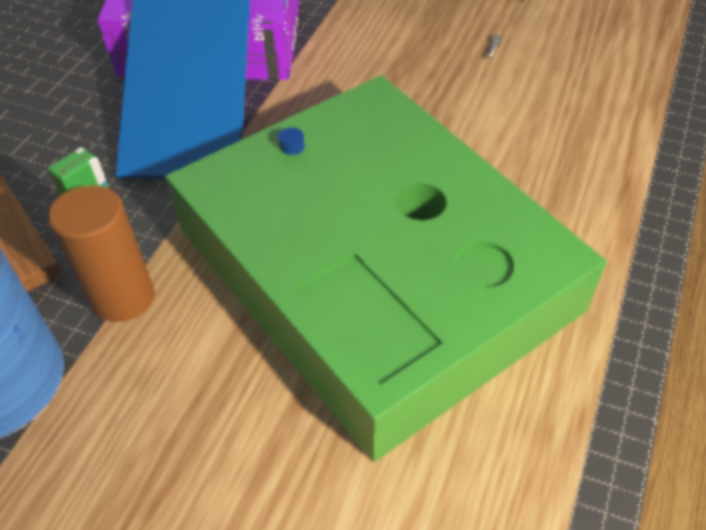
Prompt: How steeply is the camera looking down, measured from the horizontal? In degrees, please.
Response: 50 degrees

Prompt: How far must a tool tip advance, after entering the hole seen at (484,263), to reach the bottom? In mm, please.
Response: 4 millimeters

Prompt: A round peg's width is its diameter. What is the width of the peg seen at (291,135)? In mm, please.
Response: 14 millimeters

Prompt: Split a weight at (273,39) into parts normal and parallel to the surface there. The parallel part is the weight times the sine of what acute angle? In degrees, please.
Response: 90 degrees

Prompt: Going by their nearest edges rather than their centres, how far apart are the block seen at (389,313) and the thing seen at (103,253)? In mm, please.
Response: 33 millimeters

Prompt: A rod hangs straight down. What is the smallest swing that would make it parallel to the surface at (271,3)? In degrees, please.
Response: 90 degrees

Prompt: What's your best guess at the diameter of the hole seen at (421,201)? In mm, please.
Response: 28 millimeters

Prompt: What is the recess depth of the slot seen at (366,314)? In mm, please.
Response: 3 millimeters

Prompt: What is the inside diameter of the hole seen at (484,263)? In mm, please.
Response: 31 millimeters

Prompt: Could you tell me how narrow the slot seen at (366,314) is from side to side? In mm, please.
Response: 38 millimeters

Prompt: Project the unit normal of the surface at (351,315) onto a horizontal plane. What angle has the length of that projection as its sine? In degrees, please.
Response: 0 degrees

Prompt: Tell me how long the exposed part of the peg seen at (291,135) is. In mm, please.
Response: 8 millimeters

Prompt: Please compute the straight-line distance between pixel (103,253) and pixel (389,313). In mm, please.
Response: 144 millimeters

